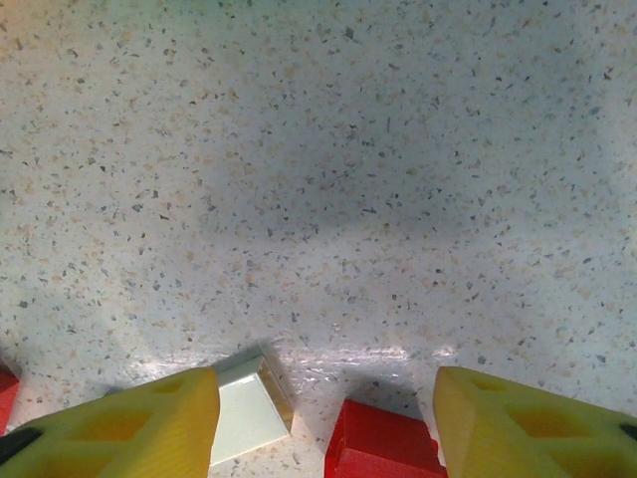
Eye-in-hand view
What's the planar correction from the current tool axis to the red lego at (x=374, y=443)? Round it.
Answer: right by 0.02 meters, down by 0.06 meters
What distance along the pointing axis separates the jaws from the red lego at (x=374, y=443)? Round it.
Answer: approx. 0.03 meters
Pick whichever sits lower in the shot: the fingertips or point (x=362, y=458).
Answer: point (x=362, y=458)
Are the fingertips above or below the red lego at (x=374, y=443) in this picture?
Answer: above
